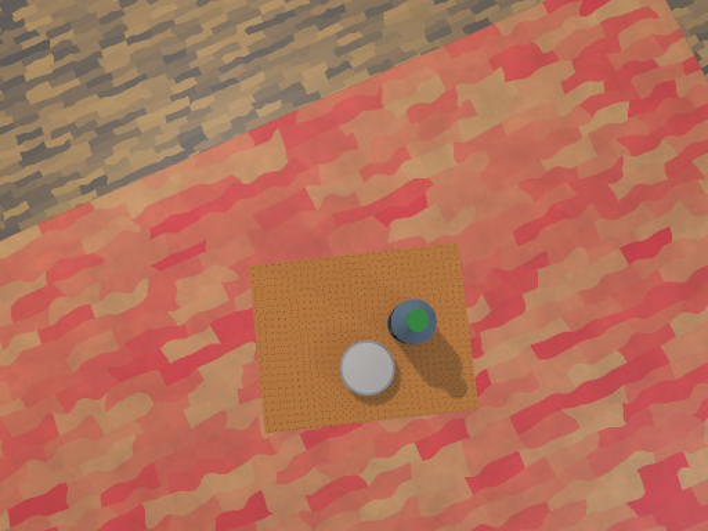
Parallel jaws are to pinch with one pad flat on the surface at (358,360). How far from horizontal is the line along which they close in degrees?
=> 90°
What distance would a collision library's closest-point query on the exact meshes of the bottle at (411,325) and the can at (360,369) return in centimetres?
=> 1.9 cm
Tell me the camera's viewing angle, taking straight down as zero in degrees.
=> 6°
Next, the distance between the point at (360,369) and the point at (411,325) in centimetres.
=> 17.9 cm
